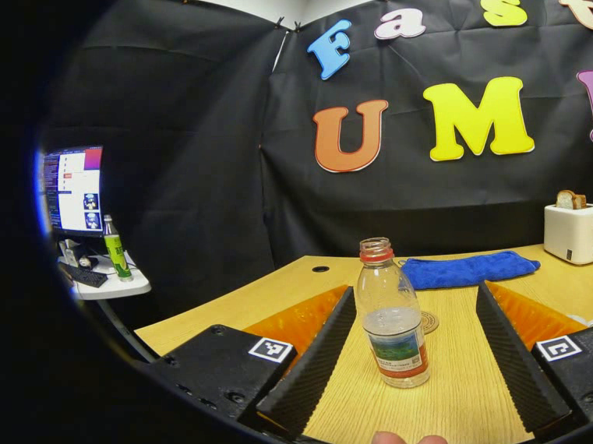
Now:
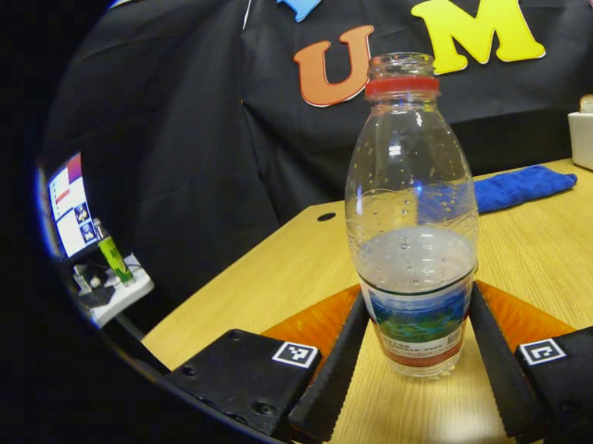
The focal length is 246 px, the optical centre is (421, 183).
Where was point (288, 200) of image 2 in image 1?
[287, 246]
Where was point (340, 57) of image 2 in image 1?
[354, 127]
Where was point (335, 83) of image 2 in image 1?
[346, 152]
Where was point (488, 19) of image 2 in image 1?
[489, 110]
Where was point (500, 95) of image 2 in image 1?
[487, 186]
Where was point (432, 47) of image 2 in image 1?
[435, 133]
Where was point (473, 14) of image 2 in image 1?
[476, 103]
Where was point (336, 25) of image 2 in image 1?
[356, 92]
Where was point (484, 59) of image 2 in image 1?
[478, 151]
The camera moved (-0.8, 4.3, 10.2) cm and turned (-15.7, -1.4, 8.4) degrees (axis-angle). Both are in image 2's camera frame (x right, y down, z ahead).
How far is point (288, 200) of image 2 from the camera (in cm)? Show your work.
In image 1: (287, 246)
Lens distortion: too large to triangulate
Depth by eye ≈ 75.6 cm
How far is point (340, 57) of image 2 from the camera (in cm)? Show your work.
In image 1: (354, 127)
Lens distortion: too large to triangulate
Depth by eye ≈ 63.7 cm
